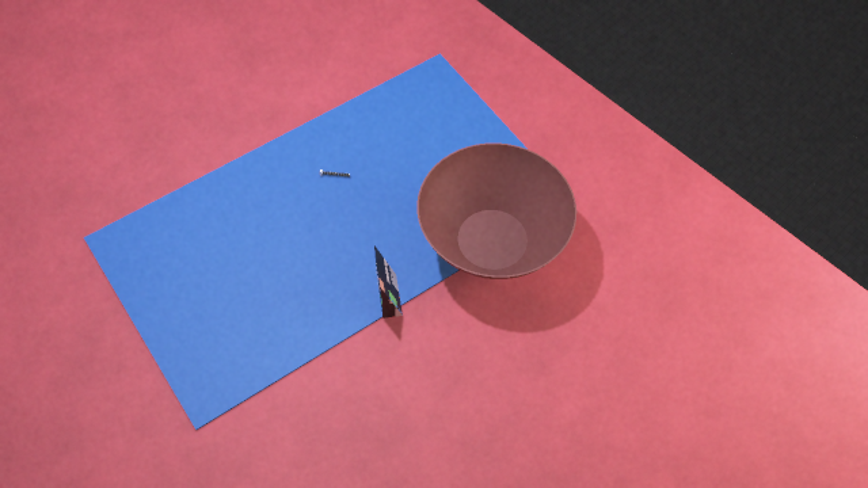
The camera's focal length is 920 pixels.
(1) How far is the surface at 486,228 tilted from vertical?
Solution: 90°.
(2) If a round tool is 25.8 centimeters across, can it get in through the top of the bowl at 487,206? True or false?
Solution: False.
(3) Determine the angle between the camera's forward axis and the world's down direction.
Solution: 31°.
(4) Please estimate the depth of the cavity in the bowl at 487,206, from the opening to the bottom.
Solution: 6.1 centimeters.
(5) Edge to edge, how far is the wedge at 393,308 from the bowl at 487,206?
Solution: 4.6 centimeters.
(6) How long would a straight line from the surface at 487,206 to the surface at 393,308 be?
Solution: 15.7 centimeters.
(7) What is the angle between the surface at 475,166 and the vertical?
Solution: 31°.
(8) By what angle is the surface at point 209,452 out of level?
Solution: 0°.
